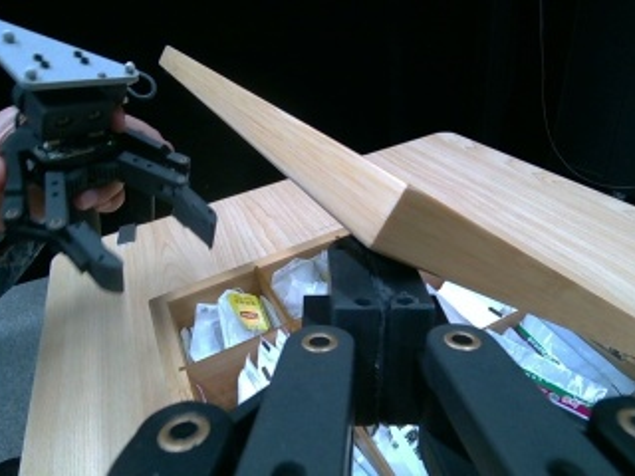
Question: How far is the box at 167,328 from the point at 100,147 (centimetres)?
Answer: 12.2 cm

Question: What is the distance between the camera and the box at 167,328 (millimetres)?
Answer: 283 mm

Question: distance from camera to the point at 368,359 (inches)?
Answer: 3.1 in

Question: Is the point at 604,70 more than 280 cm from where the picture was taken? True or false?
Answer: False

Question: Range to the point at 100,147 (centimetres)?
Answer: 27.3 cm

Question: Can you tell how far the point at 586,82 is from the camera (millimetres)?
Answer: 1373 mm

